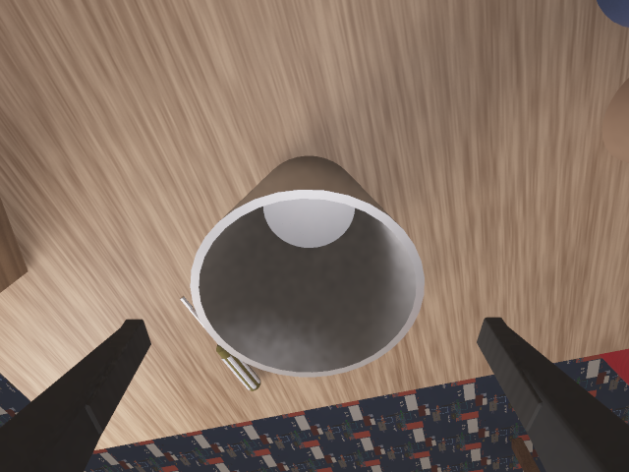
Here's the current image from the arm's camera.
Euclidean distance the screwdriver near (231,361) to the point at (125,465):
216.9 cm.
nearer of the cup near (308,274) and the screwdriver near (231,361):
The cup.
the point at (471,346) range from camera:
25.8 cm.
